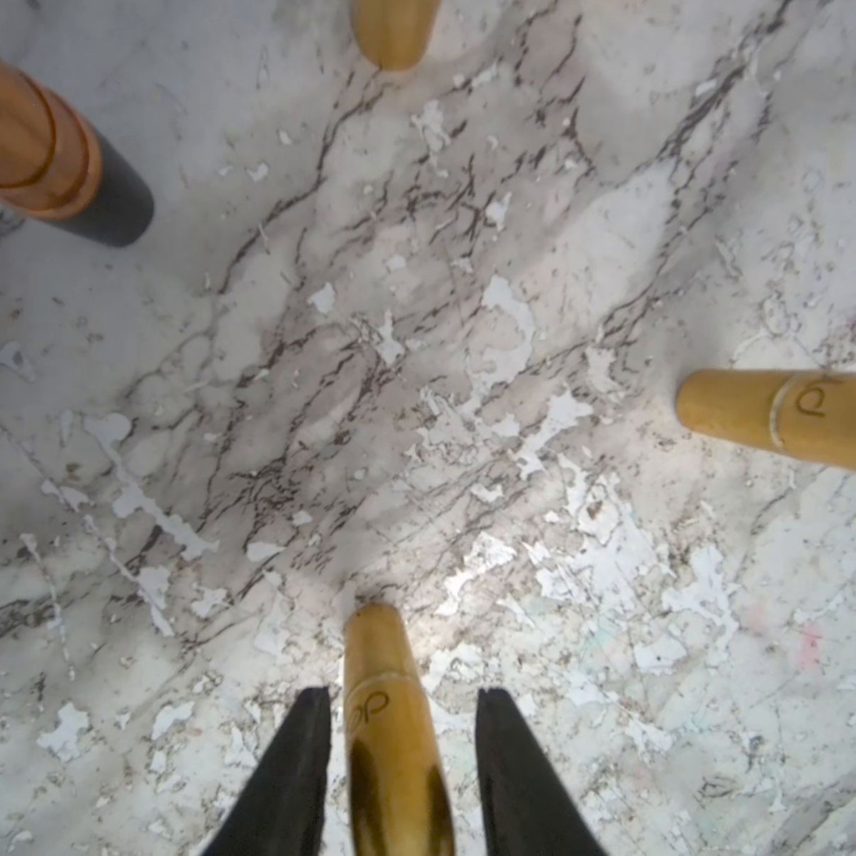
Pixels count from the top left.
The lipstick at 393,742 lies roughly six millimetres from the fingertips.
